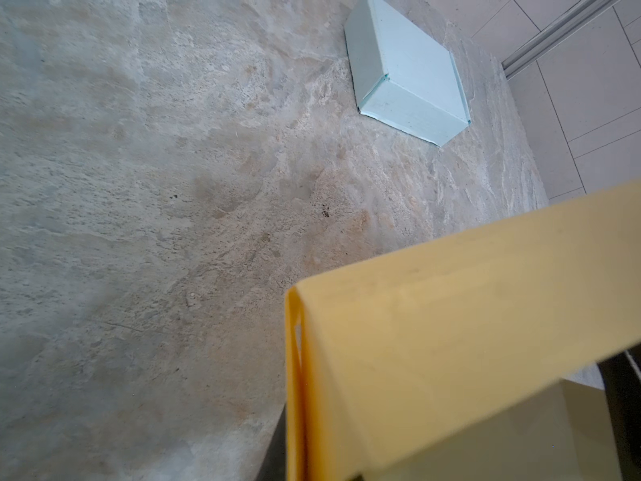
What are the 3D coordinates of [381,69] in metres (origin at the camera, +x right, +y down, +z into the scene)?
(0.058, -0.151, 0.267)

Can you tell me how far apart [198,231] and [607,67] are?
837 millimetres

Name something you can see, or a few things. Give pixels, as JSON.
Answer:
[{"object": "box", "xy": [457, 333]}]

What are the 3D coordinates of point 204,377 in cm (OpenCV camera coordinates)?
(-6.5, 7.2, 14.4)

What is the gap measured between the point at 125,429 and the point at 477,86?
0.67 meters

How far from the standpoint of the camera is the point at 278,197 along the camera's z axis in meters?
0.21

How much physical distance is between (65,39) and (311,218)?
0.18 meters

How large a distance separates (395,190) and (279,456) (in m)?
0.27

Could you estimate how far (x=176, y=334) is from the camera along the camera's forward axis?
14.3 cm

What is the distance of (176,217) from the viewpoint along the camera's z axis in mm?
161

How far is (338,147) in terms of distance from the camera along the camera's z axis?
0.26m

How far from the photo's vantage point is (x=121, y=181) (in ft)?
0.49

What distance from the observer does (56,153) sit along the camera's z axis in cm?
13.6

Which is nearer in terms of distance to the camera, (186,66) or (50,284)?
(50,284)

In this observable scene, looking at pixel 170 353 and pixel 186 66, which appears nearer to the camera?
pixel 170 353

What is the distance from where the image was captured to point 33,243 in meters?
0.12

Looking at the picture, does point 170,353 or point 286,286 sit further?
point 286,286

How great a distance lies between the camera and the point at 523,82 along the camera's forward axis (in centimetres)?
69.5
